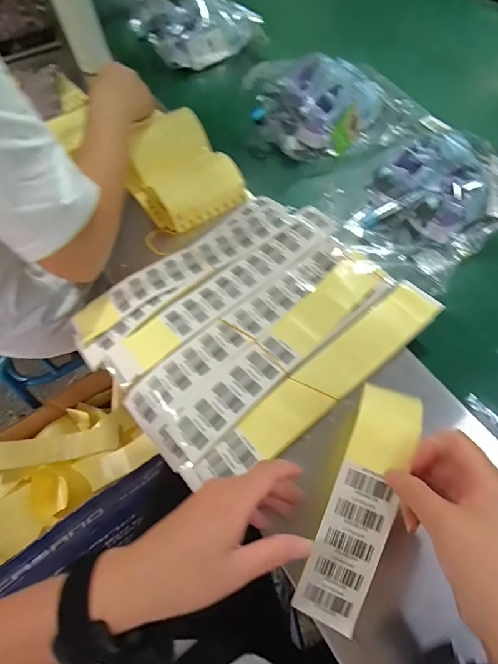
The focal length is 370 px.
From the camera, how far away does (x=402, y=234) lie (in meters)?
0.51

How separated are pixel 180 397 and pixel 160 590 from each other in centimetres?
18.2

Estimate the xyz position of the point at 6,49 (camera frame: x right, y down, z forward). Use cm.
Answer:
(-47.9, -55.8, 73.0)

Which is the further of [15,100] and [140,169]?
[140,169]

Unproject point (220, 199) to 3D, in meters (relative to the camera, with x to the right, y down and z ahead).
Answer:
(-0.040, -0.188, 0.524)

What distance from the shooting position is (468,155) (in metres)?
0.49

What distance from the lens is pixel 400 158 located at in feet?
1.71

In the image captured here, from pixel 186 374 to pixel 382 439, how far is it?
209 millimetres

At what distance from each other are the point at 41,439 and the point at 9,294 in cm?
37.9

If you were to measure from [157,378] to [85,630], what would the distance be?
221 mm

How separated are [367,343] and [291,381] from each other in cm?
9.3

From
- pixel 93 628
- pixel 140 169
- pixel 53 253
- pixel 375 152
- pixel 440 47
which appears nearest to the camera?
pixel 93 628

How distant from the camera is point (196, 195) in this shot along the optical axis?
511 mm

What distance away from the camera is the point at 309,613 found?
308 millimetres

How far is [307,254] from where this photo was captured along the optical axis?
0.47 meters

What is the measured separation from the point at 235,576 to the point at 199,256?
353 mm

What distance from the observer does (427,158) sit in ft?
1.60

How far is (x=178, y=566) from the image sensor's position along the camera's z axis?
0.25 meters

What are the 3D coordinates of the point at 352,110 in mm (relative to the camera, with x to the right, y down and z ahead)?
(162, -346, 578)

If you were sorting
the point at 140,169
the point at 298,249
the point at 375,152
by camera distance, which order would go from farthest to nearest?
the point at 375,152
the point at 140,169
the point at 298,249

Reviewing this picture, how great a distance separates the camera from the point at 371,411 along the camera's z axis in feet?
1.04

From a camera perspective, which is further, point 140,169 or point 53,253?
point 140,169

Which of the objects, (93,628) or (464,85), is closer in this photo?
(93,628)
